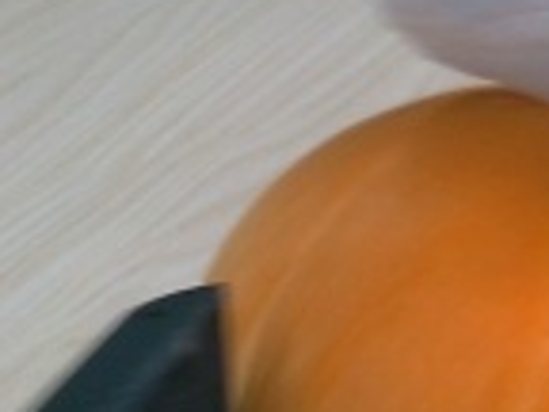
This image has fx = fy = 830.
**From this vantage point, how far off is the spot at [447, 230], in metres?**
0.109 metres

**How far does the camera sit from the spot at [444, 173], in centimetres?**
11.7 centimetres

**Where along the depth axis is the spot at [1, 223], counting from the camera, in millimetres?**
280 millimetres

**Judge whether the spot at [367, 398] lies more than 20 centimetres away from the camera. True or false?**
False

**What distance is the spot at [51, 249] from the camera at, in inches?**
10.5 inches

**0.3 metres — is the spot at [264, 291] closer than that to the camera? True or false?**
True

